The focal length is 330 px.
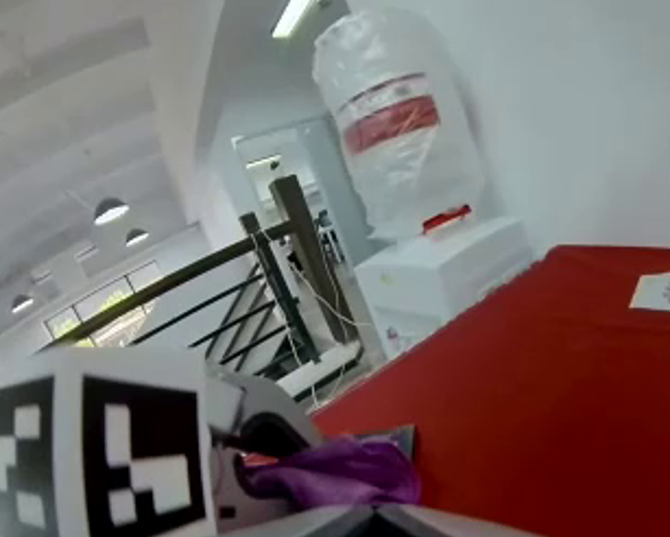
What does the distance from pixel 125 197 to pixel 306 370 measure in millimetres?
4459

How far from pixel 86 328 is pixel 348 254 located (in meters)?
3.801

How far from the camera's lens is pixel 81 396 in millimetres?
74

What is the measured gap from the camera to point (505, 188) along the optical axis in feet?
2.306

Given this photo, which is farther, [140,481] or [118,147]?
[118,147]

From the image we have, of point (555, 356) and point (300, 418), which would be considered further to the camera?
point (555, 356)

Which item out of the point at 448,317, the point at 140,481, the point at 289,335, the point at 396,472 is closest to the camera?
the point at 140,481

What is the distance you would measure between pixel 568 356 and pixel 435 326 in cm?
31.1

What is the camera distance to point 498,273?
0.625 meters

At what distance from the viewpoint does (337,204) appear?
16.378 feet

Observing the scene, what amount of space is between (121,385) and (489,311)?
1.666 feet

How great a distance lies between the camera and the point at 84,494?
62mm

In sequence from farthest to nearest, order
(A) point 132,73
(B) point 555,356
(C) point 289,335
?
(A) point 132,73 → (C) point 289,335 → (B) point 555,356

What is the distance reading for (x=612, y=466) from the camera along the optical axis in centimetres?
16.6

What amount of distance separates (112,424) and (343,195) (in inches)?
199.11

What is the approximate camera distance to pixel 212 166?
4.000m

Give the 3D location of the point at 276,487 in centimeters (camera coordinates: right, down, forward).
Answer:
(-4.0, 13.4, 17.5)

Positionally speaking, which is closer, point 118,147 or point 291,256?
point 291,256

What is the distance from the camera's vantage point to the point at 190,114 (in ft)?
9.530

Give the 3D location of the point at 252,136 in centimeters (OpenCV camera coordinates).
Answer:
(-109.8, -176.5, 437.6)

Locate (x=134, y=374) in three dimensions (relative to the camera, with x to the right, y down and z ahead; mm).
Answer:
(-64, 31, 93)

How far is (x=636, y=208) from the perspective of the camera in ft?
1.518

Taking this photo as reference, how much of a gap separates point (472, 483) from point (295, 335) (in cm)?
208.9
